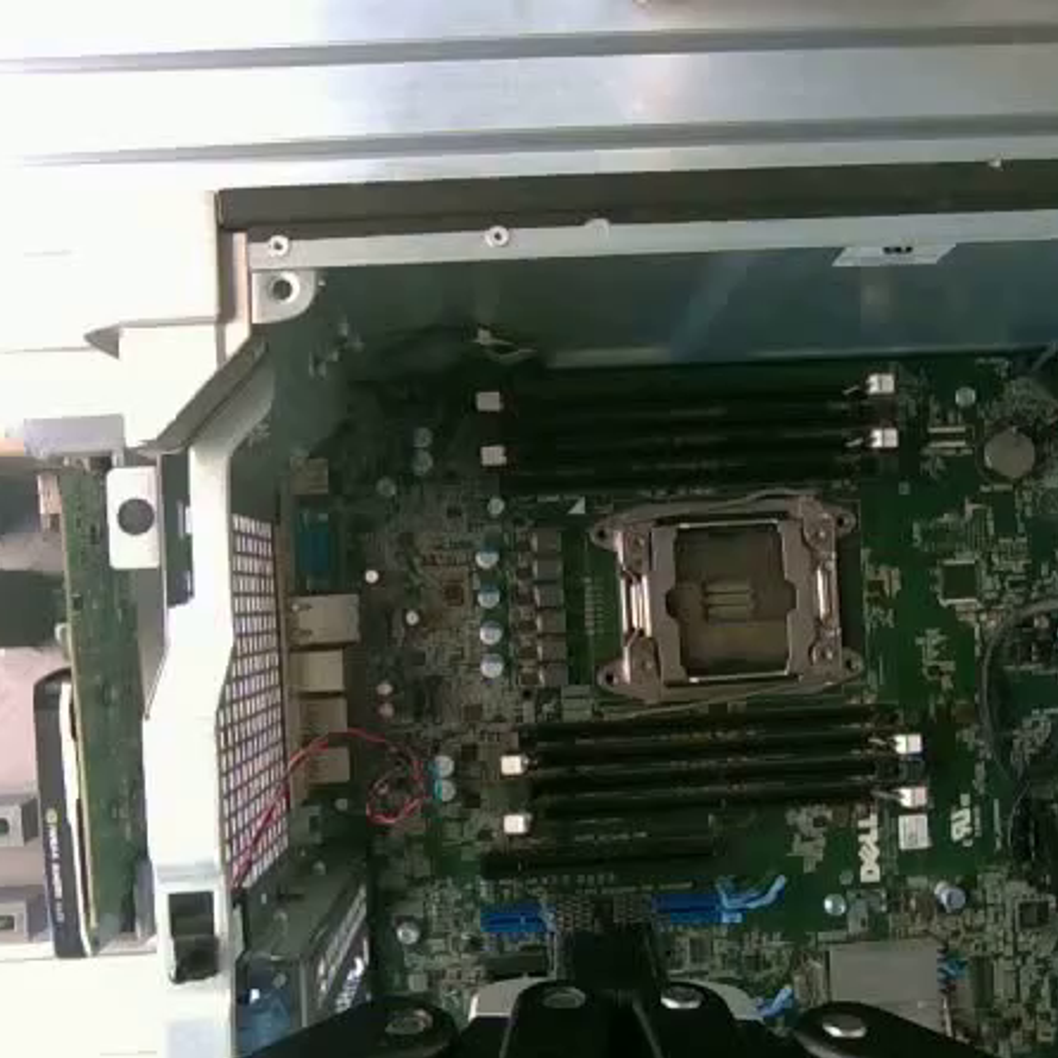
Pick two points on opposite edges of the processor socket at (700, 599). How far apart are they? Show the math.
True size ≈ 8.2 cm
Endpoints: (624, 604), (835, 592)
Size in the image = √((835 - 624)² + (604 - 592)²) = 211 px
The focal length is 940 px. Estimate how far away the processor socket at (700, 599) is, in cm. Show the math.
Depth = focal length · true size / size in the image = 940 · 8.2 / 211 = 36.5 cm
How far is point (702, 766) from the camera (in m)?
0.359
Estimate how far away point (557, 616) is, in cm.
35.7
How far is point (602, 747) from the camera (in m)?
0.358
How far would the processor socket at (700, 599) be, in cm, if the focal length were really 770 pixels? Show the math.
Depth = focal length · true size / size in the image = 770 · 8.2 / 211 = 29.9 cm
